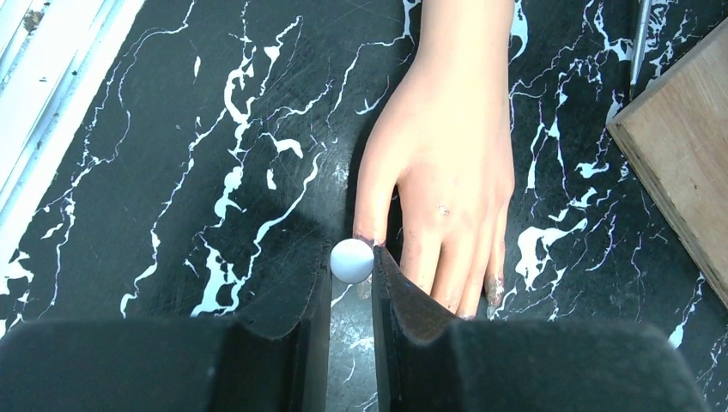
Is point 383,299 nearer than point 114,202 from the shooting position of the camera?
Yes

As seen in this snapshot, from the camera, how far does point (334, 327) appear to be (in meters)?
0.212

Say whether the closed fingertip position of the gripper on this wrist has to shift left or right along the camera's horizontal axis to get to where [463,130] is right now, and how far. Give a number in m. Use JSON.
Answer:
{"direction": "right", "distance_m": 0.052}

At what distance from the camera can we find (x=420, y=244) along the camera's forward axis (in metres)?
0.183

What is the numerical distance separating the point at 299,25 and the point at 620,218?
9.00 inches

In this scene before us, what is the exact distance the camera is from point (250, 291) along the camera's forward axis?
0.203m

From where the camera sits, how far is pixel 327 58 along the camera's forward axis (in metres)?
0.200

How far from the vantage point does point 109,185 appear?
188 mm

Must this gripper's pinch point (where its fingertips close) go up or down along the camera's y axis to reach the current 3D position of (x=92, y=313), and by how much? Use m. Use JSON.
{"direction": "down", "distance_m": 0.037}

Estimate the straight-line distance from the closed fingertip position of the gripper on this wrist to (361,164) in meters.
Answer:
0.054

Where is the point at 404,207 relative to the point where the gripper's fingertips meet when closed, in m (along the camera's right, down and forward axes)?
(0.026, -0.019, 0.035)

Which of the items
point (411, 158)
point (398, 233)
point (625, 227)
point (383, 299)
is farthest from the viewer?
point (625, 227)

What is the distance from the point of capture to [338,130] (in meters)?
0.204

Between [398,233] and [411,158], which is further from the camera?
[398,233]

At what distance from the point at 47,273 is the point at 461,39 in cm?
23.5

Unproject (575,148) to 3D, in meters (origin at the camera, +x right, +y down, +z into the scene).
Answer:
(0.135, -0.037, 0.227)

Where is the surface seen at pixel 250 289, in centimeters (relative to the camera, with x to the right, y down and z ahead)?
(-5.9, 4.4, 20.3)

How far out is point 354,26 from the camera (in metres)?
0.201

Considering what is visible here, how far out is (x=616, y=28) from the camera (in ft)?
0.738

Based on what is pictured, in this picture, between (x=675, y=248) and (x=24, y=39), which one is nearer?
(x=24, y=39)

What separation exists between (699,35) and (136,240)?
1.177ft

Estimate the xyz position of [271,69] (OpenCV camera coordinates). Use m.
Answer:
(-0.045, -0.074, 0.196)

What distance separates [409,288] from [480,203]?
10.0 cm

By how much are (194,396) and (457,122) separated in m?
0.166

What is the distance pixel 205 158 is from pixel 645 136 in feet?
0.833

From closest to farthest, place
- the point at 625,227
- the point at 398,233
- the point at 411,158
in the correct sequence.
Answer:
the point at 411,158 → the point at 398,233 → the point at 625,227

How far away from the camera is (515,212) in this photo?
0.224m
